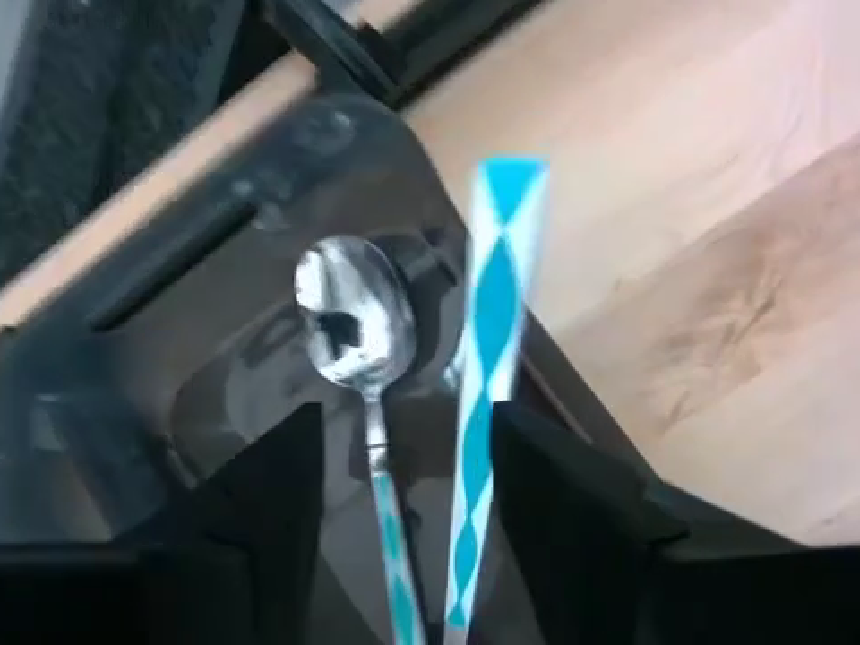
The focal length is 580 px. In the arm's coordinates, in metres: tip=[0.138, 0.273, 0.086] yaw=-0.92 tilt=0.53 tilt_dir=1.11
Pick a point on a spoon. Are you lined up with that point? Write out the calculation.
Spoon: pixel (352, 296)
Where the gripper would land: (452, 416)
Error right in the image: about -0.029 m
Error up in the image: about 0.038 m
Image right, in the arm's axes = (cos(yaw), sin(yaw)) = (cos(-0.92), sin(-0.92)) = (0.606, -0.796)
Image up, in the arm's axes = (-sin(yaw), cos(yaw)) = (0.796, 0.606)
Move = error right * image right + error up * image up = -0.029 * (0.606, -0.796) + 0.038 * (0.796, 0.606) = (0.013, 0.046) m
Target = tip + move = (0.138, 0.273) + (0.013, 0.046) = (0.151, 0.319) m
Length of the move = sqrt(0.013^2 + 0.046^2) = 0.048 m
Lined up (within 0.02 m)? 0.048 >= 0.02, so no
